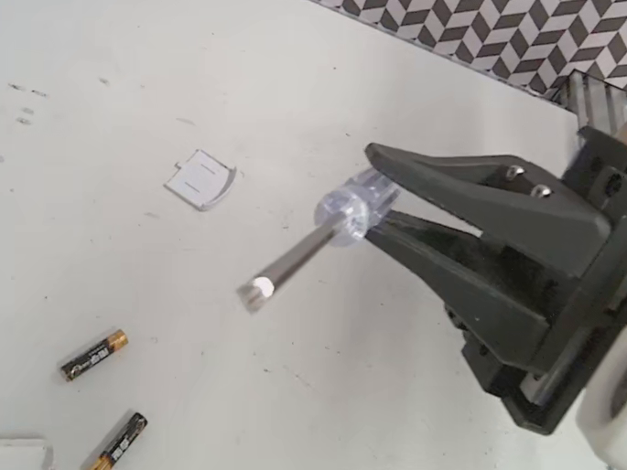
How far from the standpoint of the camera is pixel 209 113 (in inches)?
20.95

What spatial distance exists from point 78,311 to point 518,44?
1.842 ft

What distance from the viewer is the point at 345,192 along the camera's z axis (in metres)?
0.202

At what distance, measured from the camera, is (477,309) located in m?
0.222

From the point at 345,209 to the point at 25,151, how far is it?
35.2 centimetres

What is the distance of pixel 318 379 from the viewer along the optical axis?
43.8 cm

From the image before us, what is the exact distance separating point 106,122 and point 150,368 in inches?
7.91

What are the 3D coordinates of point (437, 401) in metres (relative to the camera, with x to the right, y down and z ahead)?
(0.088, 0.112, 0.458)

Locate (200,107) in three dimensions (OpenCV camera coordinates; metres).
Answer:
(-0.098, -0.104, 0.533)

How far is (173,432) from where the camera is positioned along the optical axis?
387mm

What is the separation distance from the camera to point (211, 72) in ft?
1.834

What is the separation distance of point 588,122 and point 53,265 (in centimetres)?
56.0

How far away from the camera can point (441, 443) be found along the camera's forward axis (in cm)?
44.2

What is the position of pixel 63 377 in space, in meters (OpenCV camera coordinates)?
(-0.157, 0.084, 0.382)

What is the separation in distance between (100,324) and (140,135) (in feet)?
0.525

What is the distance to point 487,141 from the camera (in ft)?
2.038

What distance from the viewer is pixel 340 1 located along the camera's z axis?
0.723 meters
